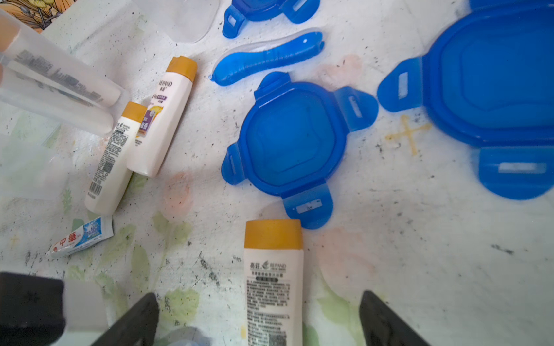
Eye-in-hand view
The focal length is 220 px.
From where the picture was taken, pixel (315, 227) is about 0.160 m away.
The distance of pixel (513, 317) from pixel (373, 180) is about 0.088 m.
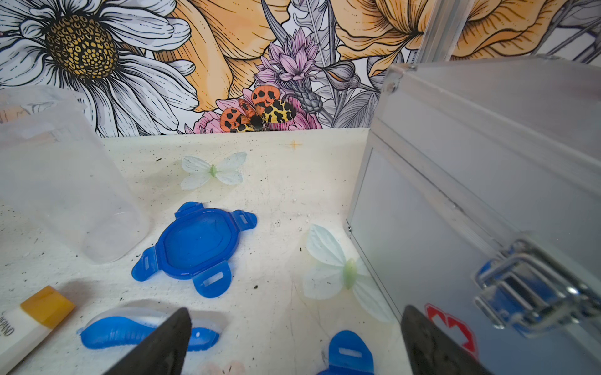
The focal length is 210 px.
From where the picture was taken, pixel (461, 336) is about 0.120 m away.
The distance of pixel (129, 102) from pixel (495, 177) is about 0.515 m.
